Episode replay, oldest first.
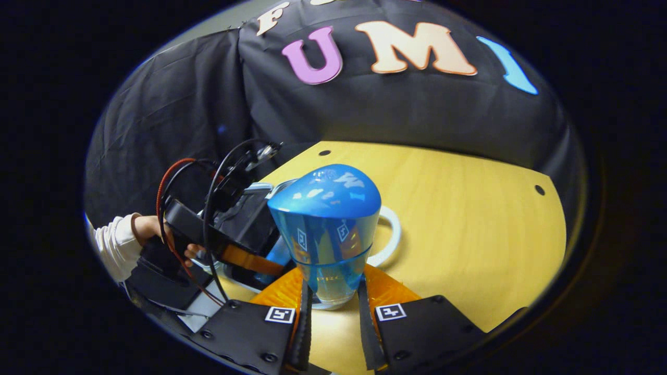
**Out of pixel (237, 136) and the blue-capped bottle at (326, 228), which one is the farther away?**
pixel (237, 136)

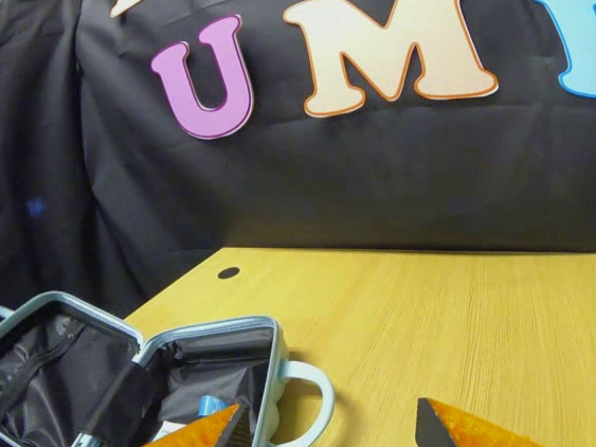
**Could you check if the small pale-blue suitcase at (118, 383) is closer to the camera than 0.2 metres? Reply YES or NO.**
NO

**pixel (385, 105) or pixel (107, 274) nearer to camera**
pixel (385, 105)

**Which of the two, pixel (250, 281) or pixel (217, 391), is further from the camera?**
pixel (250, 281)

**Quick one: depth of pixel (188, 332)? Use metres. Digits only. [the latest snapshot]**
0.471

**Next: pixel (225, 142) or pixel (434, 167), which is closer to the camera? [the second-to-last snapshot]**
pixel (434, 167)

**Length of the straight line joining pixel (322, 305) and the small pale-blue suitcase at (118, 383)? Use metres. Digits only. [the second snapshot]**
0.384

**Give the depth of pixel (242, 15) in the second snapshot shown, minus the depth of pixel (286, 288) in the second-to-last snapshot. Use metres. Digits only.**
0.597

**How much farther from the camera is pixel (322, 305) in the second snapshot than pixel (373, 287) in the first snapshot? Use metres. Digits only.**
0.509

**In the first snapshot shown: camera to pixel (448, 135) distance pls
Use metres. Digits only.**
0.489

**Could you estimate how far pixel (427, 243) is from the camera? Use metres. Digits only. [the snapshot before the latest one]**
0.282

